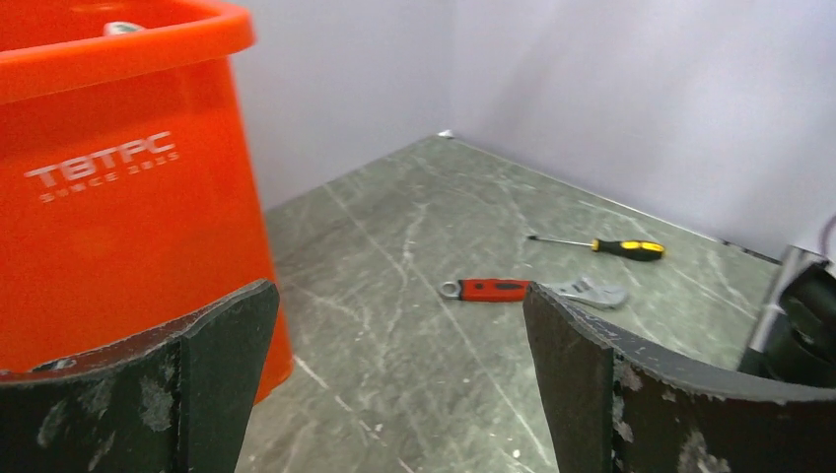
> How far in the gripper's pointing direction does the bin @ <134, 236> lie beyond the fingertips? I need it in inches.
4 in
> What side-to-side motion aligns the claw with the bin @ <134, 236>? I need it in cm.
left by 19 cm
